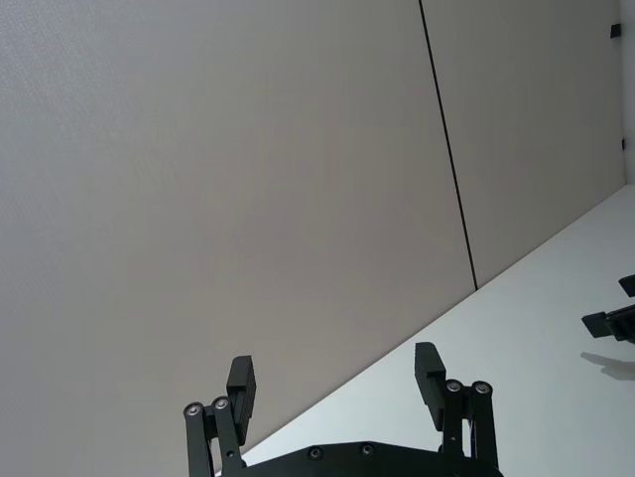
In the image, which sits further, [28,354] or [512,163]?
[512,163]

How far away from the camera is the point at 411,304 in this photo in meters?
0.450

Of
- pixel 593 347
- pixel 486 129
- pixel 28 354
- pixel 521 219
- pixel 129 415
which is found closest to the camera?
pixel 28 354

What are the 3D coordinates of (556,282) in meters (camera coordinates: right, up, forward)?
(0.293, -0.062, 0.480)

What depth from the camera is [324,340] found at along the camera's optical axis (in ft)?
1.302

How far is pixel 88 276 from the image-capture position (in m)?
0.287

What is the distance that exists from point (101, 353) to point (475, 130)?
17.69 inches

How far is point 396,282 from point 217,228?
0.210 metres

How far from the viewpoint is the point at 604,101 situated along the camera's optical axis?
0.605m

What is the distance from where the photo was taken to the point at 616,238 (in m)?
0.537

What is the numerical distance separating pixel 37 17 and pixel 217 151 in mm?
143

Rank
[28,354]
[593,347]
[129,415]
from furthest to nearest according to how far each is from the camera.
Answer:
[593,347] → [129,415] → [28,354]

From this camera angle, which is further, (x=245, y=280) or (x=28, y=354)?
(x=245, y=280)

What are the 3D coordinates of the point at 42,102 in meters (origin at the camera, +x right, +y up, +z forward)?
(-0.187, 0.088, 0.261)

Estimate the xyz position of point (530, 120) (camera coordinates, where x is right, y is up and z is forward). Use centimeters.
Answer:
(28.3, 15.0, 51.9)

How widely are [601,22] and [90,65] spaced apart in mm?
677

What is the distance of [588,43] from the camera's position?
0.563 m

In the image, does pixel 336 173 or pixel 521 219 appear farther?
pixel 521 219

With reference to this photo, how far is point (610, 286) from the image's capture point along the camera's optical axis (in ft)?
1.460

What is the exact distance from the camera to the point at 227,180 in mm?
329

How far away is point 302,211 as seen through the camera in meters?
0.367

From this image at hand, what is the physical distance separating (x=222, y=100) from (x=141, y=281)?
0.159m

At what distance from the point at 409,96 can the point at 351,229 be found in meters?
0.154
